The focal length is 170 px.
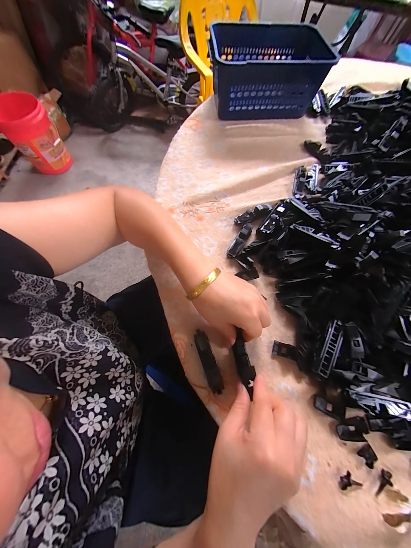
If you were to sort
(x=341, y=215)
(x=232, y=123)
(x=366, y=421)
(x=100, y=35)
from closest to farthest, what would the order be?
(x=366, y=421), (x=341, y=215), (x=232, y=123), (x=100, y=35)

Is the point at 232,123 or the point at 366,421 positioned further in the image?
the point at 232,123

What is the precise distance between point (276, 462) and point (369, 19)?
2959mm

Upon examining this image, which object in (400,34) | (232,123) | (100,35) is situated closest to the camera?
(232,123)

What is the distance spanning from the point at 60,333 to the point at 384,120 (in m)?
0.72

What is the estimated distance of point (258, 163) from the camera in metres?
0.39

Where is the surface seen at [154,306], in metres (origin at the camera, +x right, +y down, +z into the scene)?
(-0.123, 0.078, 0.422)

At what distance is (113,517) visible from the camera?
201 millimetres

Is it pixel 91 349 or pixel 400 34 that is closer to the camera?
pixel 91 349

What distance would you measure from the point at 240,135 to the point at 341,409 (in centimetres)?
54.4

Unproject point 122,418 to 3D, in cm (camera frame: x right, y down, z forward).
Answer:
(-12.3, 21.4, 25.8)

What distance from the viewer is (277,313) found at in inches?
10.62

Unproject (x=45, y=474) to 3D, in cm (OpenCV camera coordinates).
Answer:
(-15.0, 18.8, 16.4)

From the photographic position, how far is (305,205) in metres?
0.29

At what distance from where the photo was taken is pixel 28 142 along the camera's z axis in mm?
1000

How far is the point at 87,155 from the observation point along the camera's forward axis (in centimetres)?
142.4

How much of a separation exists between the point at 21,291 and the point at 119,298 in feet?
0.75

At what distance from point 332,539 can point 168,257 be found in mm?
360

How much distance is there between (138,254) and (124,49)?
1.21 m

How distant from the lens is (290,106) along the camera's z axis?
0.42 meters

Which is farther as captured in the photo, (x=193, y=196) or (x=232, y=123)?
(x=232, y=123)

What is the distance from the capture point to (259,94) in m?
0.39

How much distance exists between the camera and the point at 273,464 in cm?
14.7
